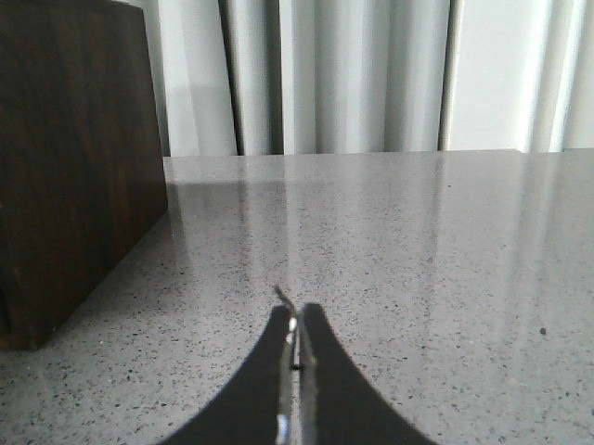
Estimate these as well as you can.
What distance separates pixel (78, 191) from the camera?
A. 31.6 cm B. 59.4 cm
A.
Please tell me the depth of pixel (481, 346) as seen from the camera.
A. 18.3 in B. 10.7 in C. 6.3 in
B.
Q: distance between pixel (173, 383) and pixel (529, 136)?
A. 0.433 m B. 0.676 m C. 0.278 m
B.
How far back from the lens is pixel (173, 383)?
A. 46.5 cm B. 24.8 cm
B.
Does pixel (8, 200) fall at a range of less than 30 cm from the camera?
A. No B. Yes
B.
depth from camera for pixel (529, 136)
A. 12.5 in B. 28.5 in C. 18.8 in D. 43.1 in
B.
